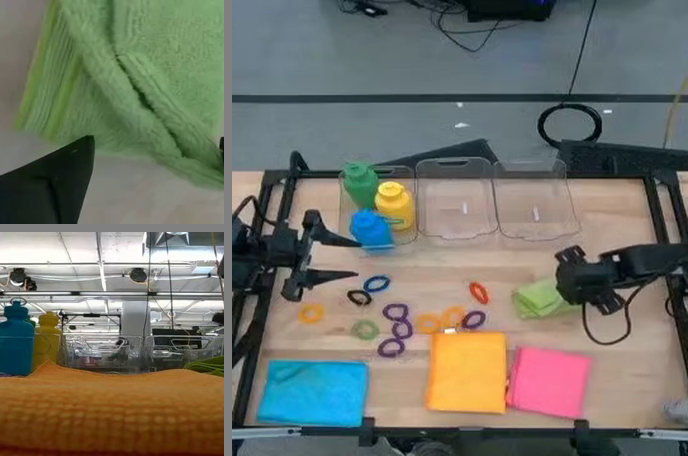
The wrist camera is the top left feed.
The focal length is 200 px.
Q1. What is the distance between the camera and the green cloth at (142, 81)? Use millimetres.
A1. 99 millimetres

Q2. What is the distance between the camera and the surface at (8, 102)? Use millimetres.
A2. 107 millimetres

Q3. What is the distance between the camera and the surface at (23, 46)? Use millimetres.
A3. 104 millimetres

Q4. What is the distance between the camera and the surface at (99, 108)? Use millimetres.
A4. 107 millimetres

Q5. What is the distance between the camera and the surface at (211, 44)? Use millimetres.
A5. 110 millimetres

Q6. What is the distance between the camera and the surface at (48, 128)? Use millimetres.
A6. 110 millimetres

